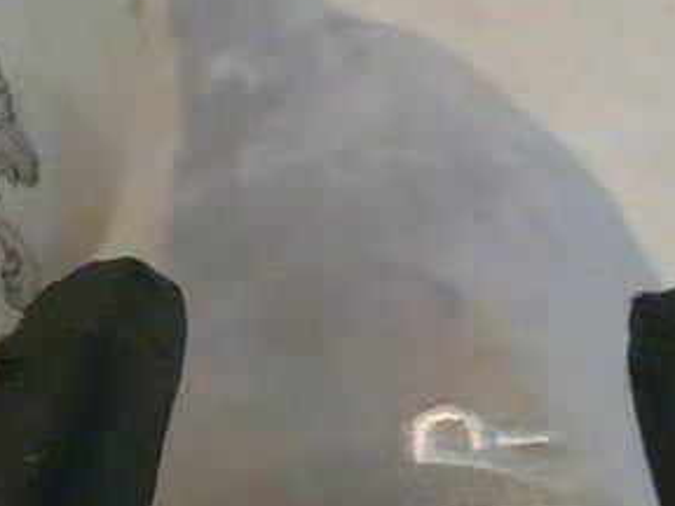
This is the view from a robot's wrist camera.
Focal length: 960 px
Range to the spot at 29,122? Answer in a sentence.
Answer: In camera coordinates, the spot at 29,122 has a depth of 12.8 in.
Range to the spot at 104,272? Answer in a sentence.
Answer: In camera coordinates, the spot at 104,272 has a depth of 4.0 in.
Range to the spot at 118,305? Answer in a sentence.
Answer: In camera coordinates, the spot at 118,305 has a depth of 3.6 in.
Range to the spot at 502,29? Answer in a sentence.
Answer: In camera coordinates, the spot at 502,29 has a depth of 29.8 in.
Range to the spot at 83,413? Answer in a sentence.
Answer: In camera coordinates, the spot at 83,413 has a depth of 2.9 in.
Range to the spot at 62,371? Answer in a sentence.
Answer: In camera coordinates, the spot at 62,371 has a depth of 3.0 in.
